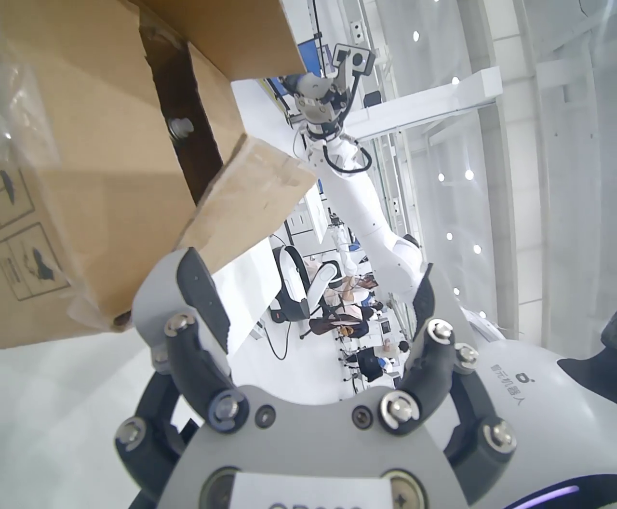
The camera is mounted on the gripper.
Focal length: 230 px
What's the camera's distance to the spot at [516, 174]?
419.7 centimetres from the camera.
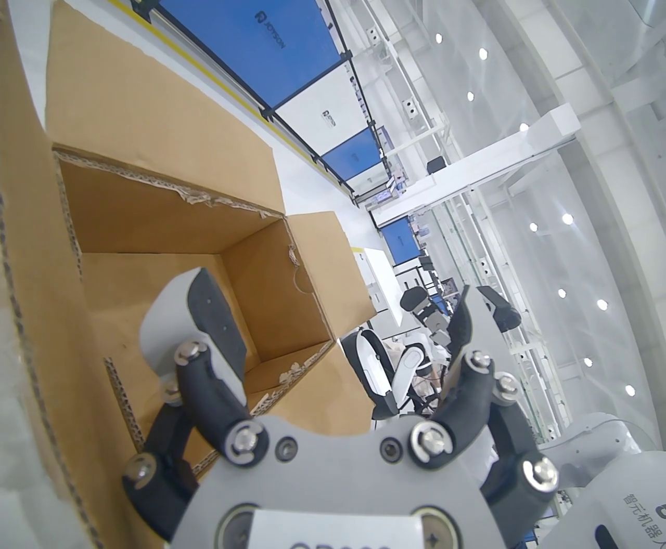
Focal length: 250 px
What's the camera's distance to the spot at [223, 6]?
165.0 centimetres from the camera.
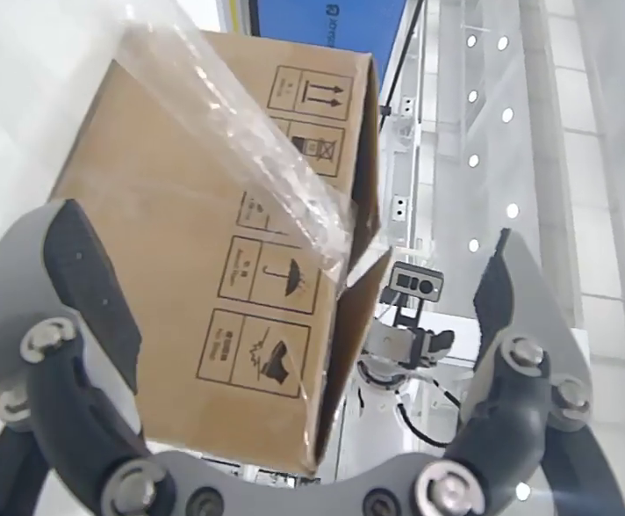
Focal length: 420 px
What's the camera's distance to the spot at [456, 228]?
691.6 centimetres from the camera.
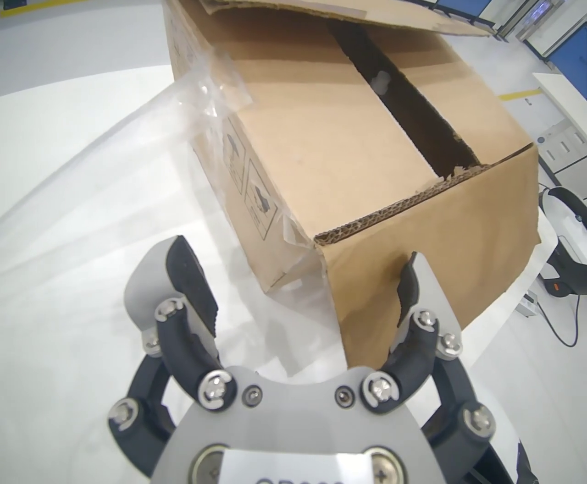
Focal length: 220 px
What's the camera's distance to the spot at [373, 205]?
11.3 centimetres from the camera.
